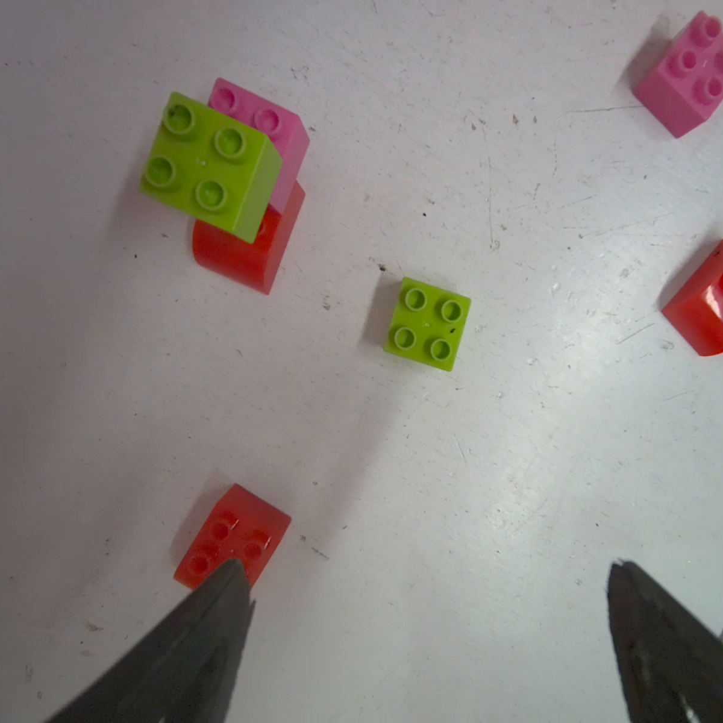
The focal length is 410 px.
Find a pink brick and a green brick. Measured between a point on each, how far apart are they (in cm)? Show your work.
Pink brick: pixel (688, 84), depth ≈ 17.8 cm
Green brick: pixel (214, 161), depth ≈ 12.8 cm
Gap in the image plane ≈ 19.1 cm
Depth gap = 17.8 - 12.8 = 5.0 cm
Total distance = √(gap in the image plane² + depth gap²) = √(19.1² + 5.0²) = 19.7 cm
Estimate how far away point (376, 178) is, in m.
0.187
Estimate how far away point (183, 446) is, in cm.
18.8
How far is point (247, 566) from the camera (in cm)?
17.4
